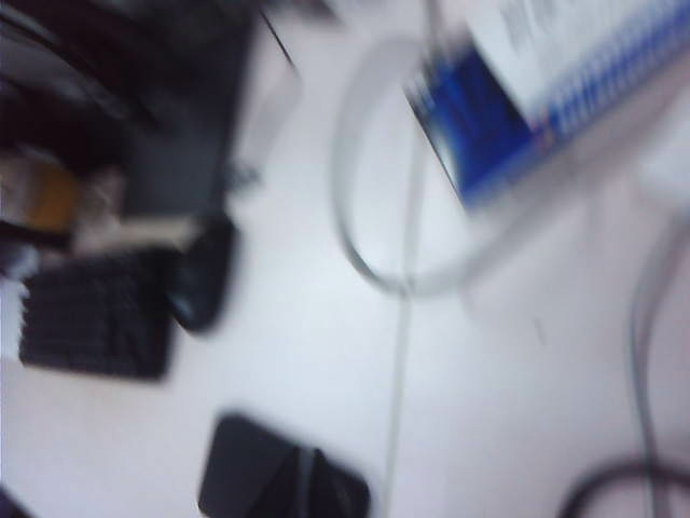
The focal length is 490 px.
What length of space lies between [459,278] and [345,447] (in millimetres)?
145

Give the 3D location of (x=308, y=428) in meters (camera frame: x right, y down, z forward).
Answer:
(-0.035, 0.128, 0.373)

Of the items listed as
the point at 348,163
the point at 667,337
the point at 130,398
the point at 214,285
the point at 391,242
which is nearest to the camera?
the point at 667,337

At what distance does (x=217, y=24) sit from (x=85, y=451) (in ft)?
1.741

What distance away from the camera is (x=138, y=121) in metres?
0.602

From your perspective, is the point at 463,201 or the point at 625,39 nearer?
the point at 625,39

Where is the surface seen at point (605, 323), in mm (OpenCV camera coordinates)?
(129, 32, 252)

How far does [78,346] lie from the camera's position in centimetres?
59.4

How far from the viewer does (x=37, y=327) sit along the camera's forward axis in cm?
69.0

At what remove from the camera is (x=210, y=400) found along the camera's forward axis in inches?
18.20

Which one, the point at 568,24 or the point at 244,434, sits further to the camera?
the point at 244,434

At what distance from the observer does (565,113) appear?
0.848 ft

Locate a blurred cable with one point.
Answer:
(401, 324)

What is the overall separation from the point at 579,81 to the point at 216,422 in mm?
380

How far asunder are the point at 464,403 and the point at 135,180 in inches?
20.97

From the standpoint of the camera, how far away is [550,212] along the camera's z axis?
0.280 meters

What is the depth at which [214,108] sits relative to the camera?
541mm

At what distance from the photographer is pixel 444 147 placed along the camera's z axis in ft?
1.004
